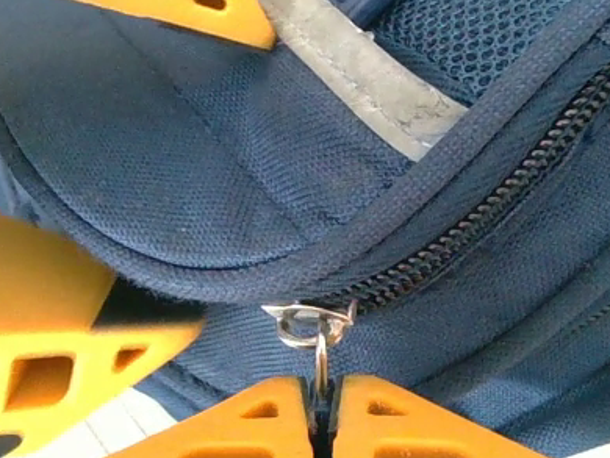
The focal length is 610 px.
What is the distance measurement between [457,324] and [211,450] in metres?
0.053

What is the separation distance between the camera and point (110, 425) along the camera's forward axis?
0.328 metres

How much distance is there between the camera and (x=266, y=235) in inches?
3.68

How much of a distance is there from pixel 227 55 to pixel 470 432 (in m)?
0.071

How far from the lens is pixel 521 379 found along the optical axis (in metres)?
0.123

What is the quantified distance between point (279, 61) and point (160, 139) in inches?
0.97

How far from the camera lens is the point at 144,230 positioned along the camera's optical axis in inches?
3.78

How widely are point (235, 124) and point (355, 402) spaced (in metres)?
0.050

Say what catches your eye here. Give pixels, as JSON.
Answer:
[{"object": "zipper", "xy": [499, 191]}]

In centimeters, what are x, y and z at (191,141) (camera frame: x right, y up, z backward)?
(-2.0, 1.5, -10.6)

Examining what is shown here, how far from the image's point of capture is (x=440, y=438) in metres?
0.073

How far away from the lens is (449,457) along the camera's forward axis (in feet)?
0.236

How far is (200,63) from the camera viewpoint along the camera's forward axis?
107 millimetres

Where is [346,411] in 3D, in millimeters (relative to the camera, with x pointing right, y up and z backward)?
(5, -23, -80)

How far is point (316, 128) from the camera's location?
10.0cm
